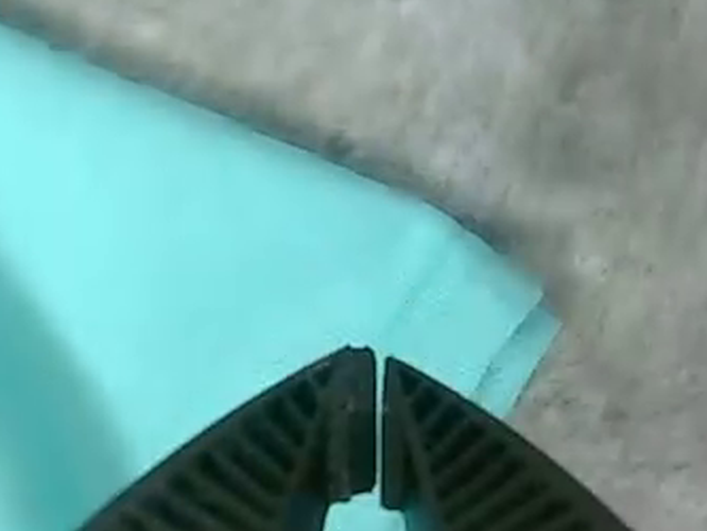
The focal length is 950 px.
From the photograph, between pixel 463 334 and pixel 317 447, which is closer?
pixel 317 447

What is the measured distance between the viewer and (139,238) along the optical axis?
6.41 inches

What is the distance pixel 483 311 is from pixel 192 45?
65 mm

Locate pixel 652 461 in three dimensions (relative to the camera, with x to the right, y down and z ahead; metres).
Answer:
(0.059, 0.039, 0.185)

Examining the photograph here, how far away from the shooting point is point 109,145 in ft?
0.52

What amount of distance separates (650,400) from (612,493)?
2.2 centimetres

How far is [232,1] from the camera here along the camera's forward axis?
0.16m

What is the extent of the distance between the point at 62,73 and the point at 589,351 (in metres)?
0.10

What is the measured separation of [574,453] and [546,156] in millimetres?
61

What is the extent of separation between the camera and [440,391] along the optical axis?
122 millimetres

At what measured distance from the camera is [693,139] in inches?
6.28

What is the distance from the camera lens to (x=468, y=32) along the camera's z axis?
155 millimetres

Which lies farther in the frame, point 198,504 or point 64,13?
point 64,13

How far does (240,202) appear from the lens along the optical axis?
0.16m

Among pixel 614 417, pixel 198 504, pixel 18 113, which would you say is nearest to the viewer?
pixel 198 504

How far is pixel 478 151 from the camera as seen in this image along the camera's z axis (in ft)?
0.53

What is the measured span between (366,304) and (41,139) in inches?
2.30

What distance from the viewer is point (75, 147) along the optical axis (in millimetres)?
158

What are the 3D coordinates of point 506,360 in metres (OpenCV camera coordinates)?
(0.028, 0.017, 0.172)

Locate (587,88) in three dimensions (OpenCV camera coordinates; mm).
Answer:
(39, -30, 157)

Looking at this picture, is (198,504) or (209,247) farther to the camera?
(209,247)

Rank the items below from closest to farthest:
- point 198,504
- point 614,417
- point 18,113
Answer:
point 198,504 < point 18,113 < point 614,417
